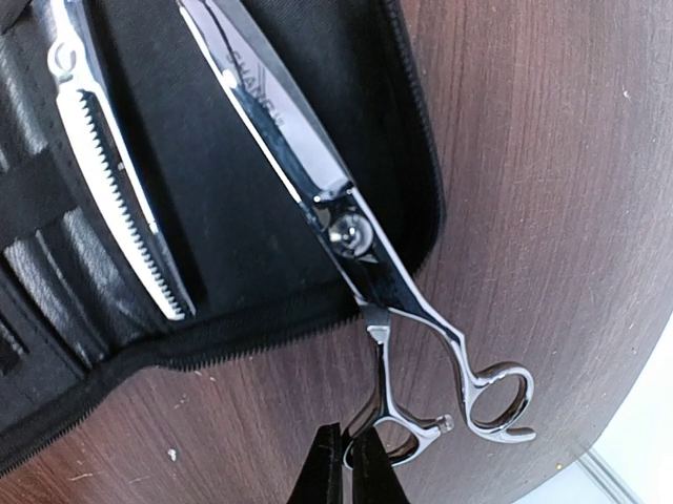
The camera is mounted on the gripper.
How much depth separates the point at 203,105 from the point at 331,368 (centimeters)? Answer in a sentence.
I'd say 5.5 cm.
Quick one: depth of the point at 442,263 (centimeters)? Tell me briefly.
12.7 cm or so.
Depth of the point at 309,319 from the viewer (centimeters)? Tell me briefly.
About 11.0 cm from the camera.
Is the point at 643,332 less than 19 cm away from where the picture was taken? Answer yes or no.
no
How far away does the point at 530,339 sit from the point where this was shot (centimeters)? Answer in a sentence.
I'd estimate 17.6 cm.
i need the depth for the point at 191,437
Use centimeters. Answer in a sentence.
It's 12.5 cm away.
